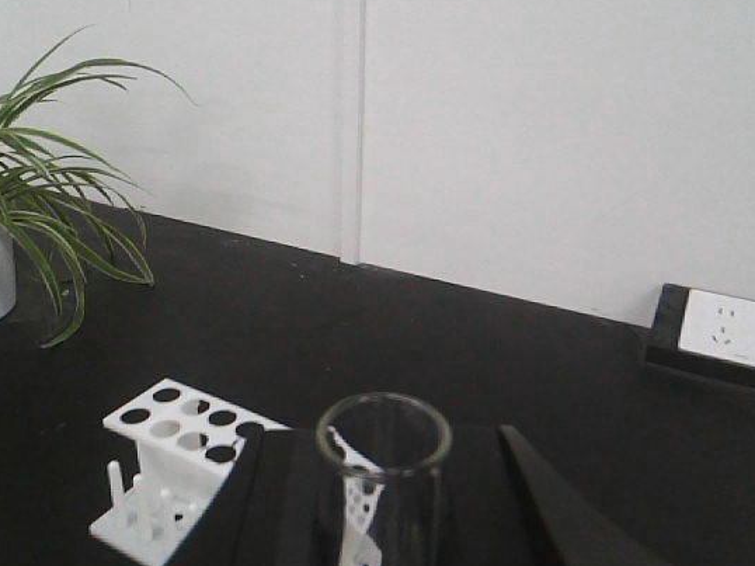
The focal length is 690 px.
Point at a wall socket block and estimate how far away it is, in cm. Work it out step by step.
Pixel: (716, 336)
Opposite edges: (714, 376), (731, 296)
Apparent span = √((731 − 714)² + (376 − 296)²) = 82 px
True span ≈ 10.0 cm
Depth = focal length × true span / apparent span = 690 × 10.0 / 82 = 84.1 cm
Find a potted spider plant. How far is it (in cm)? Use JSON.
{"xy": [10, 181], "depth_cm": 80.8}
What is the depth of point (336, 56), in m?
0.93
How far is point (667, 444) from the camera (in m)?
0.69
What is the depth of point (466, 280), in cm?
98.3
